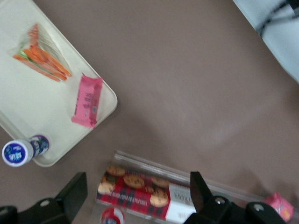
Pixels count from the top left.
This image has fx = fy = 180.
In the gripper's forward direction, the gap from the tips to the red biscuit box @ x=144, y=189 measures 20 cm.
